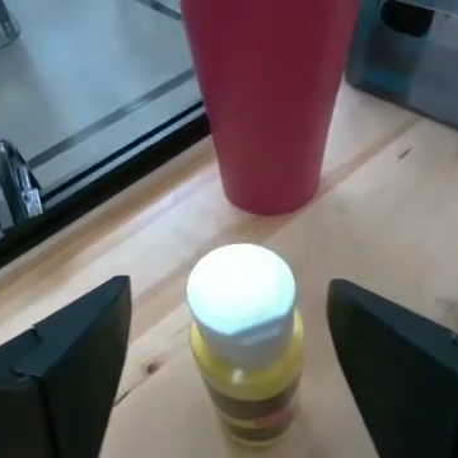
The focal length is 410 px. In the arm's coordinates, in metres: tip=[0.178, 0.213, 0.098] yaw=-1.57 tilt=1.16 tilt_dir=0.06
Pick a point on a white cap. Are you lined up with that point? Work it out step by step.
White cap: pixel (244, 344)
Spot straight below the gripper: (231, 304)
Error right in the image ≈ 0.002 m
Error up in the image ≈ -0.016 m
Image right, in the arm's axes = (cos(yaw), sin(yaw)) = (cos(-1.57), sin(-1.57)) = (0.001, -1.000)
Image up, in the arm's axes = (-sin(yaw), cos(yaw)) = (1.000, 0.001)
Move = error right × image right + error up × image up = 0.002 × (0.001, -1.000) + (-0.016) × (1.000, 0.001) = (-0.016, -0.002) m
Goal = tip + move = (0.178, 0.213) + (-0.016, -0.002) = (0.162, 0.211) m
Distance to move = √((-0.016)² + (-0.002)²) = 0.016 m
Lined up (within 0.02 m)? 0.016 < 0.02, so yes
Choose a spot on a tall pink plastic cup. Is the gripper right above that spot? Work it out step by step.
Tall pink plastic cup: pixel (274, 94)
Spot straight below the gripper: (231, 304)
Error right in the image ≈ 0.025 m
Error up in the image ≈ 0.101 m
Image right, in the arm's axes = (cos(yaw), sin(yaw)) = (cos(-1.57), sin(-1.57)) = (0.001, -1.000)
Image up, in the arm's axes = (-sin(yaw), cos(yaw)) = (1.000, 0.001)
Move = error right × image right + error up × image up = 0.025 × (0.001, -1.000) + 0.101 × (1.000, 0.001) = (0.101, -0.025) m
Goal = tip + move = (0.178, 0.213) + (0.101, -0.025) = (0.279, 0.188) m
Distance to move = √(0.101² + (-0.025)²) = 0.104 m
Lined up (within 0.02 m)? 0.104 ≥ 0.02, so no
